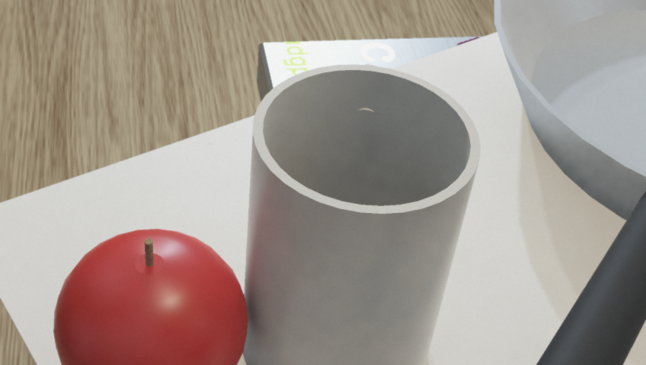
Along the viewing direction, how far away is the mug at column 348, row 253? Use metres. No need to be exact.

Approximately 0.28 m.

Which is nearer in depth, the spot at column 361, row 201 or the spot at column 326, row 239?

The spot at column 326, row 239.

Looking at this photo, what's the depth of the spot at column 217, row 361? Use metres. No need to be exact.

Approximately 0.31 m.

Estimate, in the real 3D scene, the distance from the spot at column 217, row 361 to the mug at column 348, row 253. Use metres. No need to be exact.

Approximately 0.06 m.

